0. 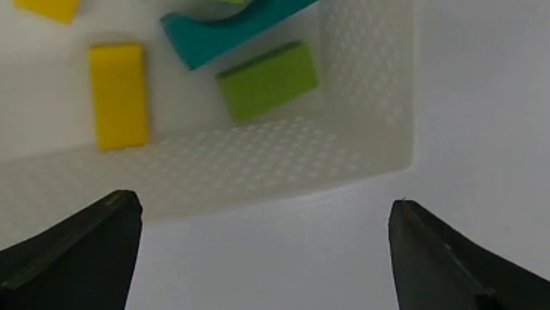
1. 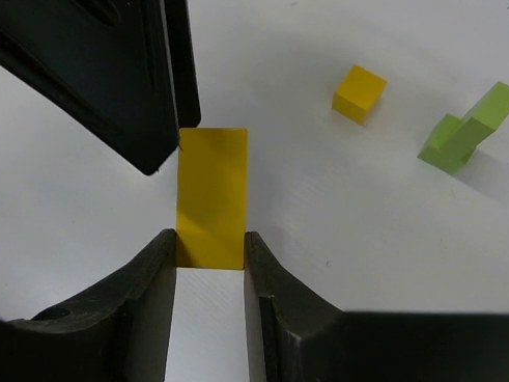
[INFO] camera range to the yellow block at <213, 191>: 5.6 in
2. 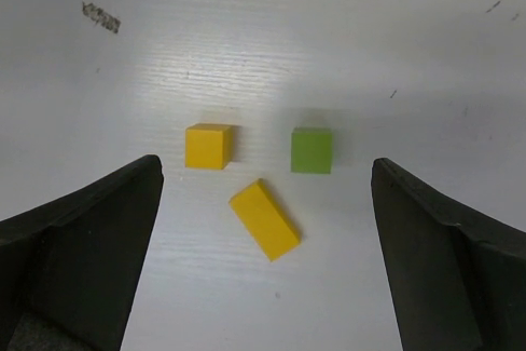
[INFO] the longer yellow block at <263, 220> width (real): 1.1 in
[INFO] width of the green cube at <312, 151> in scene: 1.0 in
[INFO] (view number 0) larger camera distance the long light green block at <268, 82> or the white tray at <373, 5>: The long light green block
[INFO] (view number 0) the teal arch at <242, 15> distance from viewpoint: 11.2 in
